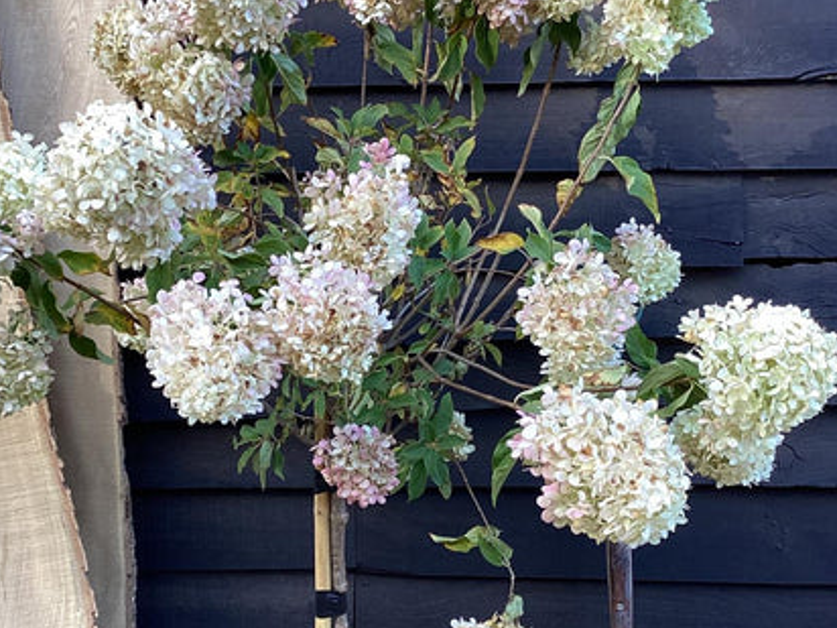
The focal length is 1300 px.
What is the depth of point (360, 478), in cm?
155.4
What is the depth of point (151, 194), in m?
1.35
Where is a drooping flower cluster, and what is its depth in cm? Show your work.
Position in the image: (752, 385)
Opposite edges: (712, 478), (789, 305)
Size in the image = √((789 − 712)² + (478 − 305)²) = 189 px
Actual size ≈ 20.6 cm
Distance = focal length × actual size / size in the image = 1300 × 20.6 / 189 = 141.7 cm
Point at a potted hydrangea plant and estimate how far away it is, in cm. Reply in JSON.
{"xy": [370, 293], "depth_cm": 141.6}
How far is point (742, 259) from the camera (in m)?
2.04
